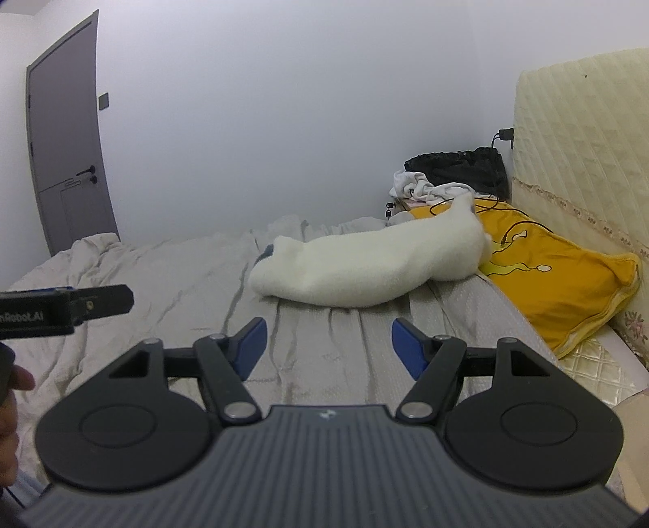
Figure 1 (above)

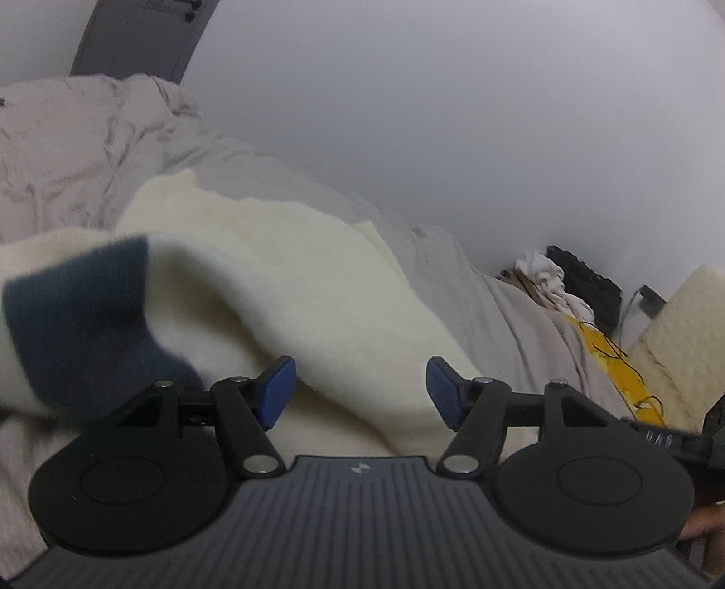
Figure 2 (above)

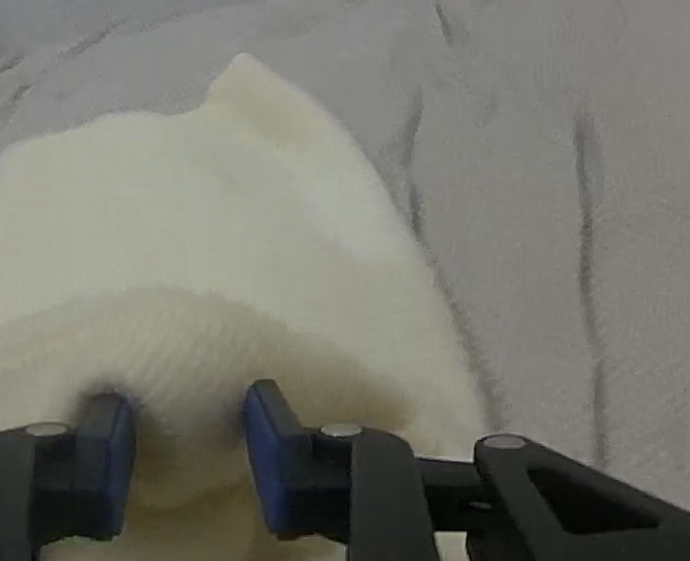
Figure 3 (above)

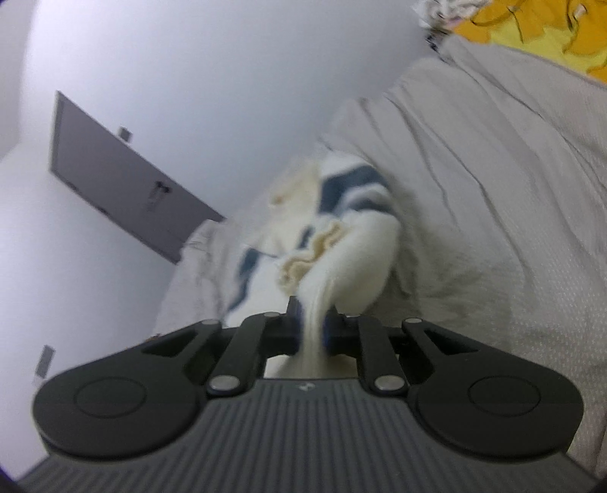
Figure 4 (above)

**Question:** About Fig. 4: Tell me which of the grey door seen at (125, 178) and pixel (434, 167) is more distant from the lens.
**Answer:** The grey door seen at (125, 178) is the more distant one.

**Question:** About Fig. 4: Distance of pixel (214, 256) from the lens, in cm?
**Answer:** Somewhere near 93 cm.

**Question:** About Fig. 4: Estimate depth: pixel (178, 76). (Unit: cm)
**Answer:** It's 104 cm away.

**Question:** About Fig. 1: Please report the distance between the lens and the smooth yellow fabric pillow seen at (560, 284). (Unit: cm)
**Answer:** Approximately 34 cm.

